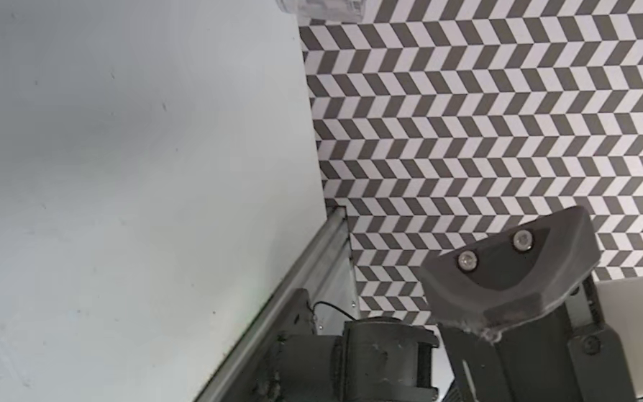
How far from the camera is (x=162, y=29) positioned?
1.240 ft

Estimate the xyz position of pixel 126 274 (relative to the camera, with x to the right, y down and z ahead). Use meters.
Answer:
(-0.111, 0.044, 0.313)

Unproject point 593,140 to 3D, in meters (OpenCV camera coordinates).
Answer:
(0.351, -0.076, 0.596)

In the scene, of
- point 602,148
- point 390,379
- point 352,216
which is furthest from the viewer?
point 352,216

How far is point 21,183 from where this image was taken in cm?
25.8

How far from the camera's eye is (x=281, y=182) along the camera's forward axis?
1.812 feet

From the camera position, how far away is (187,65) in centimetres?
40.1

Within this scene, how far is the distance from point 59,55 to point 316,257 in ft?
1.173

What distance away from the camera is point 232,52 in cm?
47.1

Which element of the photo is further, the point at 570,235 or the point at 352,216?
the point at 352,216

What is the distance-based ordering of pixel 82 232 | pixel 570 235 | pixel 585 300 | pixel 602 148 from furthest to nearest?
1. pixel 602 148
2. pixel 82 232
3. pixel 585 300
4. pixel 570 235

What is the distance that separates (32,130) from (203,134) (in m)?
0.151

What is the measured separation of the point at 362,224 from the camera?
727 millimetres

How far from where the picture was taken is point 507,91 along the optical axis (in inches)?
24.29

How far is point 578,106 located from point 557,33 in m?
0.084

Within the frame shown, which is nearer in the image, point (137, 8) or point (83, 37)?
point (83, 37)

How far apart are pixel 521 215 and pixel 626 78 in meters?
0.197

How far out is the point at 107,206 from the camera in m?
0.307

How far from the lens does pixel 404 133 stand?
0.673 meters

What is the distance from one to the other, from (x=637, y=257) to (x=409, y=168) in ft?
1.118

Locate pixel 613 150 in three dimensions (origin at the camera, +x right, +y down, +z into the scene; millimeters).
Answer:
(378, -66, 590)

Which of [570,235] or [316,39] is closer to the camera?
[570,235]

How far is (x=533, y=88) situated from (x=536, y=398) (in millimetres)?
510
